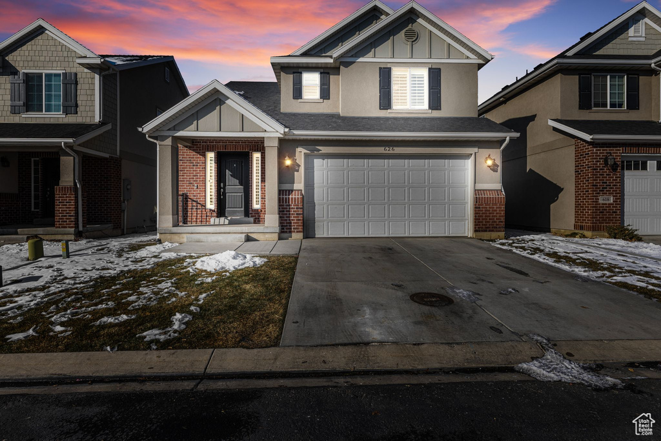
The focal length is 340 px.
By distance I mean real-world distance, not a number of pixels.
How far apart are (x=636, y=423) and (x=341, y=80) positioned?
11.8 m

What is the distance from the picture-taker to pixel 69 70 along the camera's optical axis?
1216 centimetres

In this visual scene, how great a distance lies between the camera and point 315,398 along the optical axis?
2.68 meters

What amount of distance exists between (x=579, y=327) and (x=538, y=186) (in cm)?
1171

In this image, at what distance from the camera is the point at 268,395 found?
108 inches

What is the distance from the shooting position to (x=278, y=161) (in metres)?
10.8

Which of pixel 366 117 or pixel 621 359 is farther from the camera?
pixel 366 117

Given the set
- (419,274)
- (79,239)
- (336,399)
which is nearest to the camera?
(336,399)

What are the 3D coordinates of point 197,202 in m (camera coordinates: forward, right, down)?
(12.19, -4.80, -0.65)

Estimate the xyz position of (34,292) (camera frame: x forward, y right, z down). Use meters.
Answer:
(5.26, -4.60, 1.11)

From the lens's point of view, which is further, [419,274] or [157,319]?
[419,274]

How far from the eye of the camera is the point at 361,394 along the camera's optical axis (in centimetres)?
274

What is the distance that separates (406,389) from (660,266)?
24.1ft

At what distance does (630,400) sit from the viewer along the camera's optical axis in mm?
2639

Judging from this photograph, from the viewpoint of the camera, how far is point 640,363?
10.6 ft

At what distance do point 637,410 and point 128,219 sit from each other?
15.1m

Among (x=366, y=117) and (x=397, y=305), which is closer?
(x=397, y=305)

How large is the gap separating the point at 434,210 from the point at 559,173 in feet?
17.8

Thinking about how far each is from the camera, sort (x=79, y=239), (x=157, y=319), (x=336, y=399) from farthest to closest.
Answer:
(x=79, y=239), (x=157, y=319), (x=336, y=399)

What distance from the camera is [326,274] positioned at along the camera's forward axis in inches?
252

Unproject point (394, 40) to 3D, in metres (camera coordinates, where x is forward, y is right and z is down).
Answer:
(12.09, 2.27, -6.43)

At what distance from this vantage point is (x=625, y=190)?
1155 cm

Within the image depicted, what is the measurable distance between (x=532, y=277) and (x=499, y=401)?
4243 millimetres
